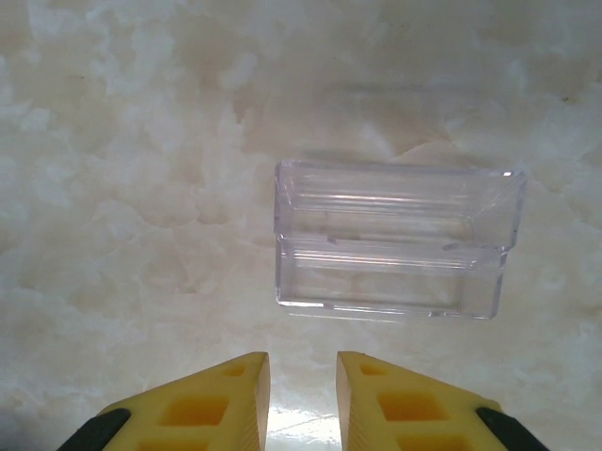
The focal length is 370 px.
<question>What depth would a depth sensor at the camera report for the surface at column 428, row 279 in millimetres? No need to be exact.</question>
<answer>The camera is 216 mm from the surface at column 428, row 279.</answer>
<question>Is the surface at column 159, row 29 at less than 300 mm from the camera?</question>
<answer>Yes.</answer>
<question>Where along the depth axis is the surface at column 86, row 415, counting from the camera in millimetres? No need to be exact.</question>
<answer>Maybe 242 mm.</answer>
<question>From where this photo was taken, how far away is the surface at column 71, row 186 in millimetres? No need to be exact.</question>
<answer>Around 232 mm.</answer>
